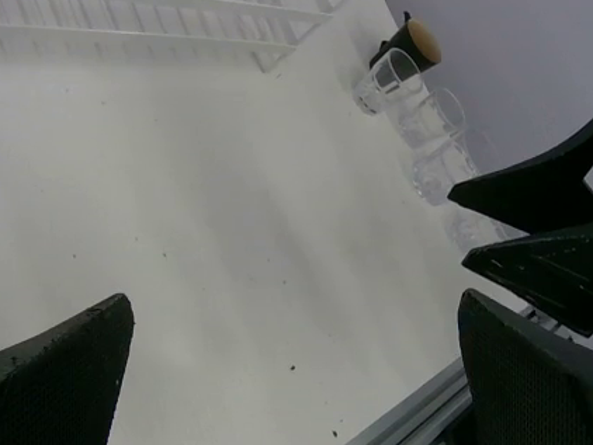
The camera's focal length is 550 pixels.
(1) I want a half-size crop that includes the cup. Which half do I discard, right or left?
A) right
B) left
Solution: B) left
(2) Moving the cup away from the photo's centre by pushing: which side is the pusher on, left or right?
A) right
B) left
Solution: B) left
